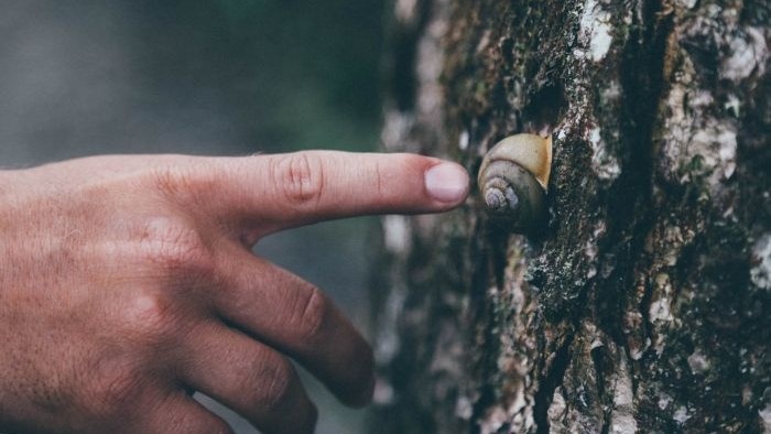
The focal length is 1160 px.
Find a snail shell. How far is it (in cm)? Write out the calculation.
Location: (517, 181)
Opposite edges: (510, 228), (523, 134)
Size in the image = √((523 − 510)² + (228 − 134)²) = 95 px
Actual size ≈ 2.7 cm
Depth = focal length × actual size ÷ size in the image = 1160 × 2.7 ÷ 95 = 33.0 cm
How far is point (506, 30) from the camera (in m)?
0.36
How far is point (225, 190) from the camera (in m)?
0.36
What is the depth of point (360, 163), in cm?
35.4
